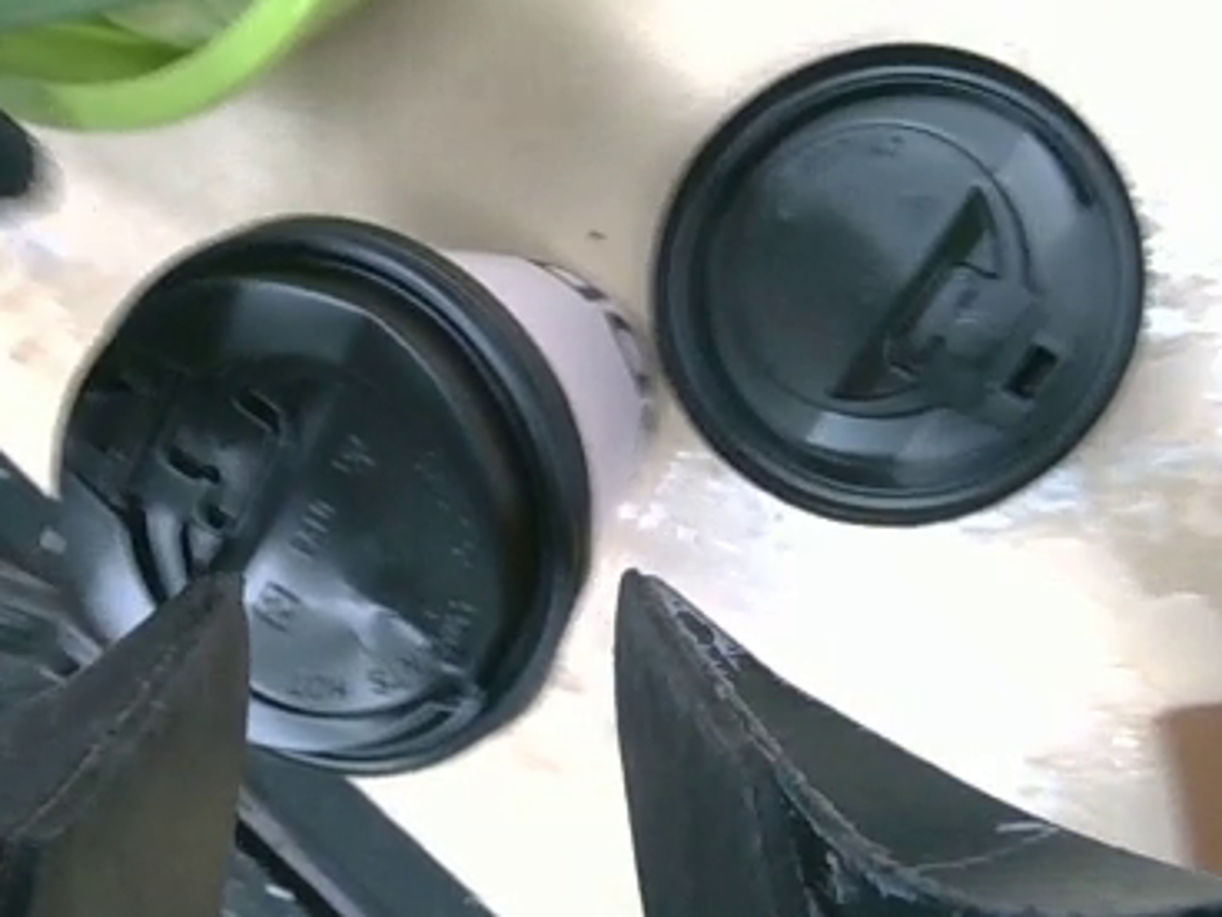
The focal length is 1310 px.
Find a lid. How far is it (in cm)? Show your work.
Position in the image: (901, 244)
Endpoints: (726, 457), (1071, 112)
Size in pixels = √((1071 − 726)² + (457 − 112)²) = 488 px
Real size ≈ 9.2 cm
Depth = focal length × real size / size in pixels = 1310 × 9.2 / 488 = 24.7 cm
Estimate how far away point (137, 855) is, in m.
0.094
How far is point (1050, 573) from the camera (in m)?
0.267
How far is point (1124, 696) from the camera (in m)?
0.267
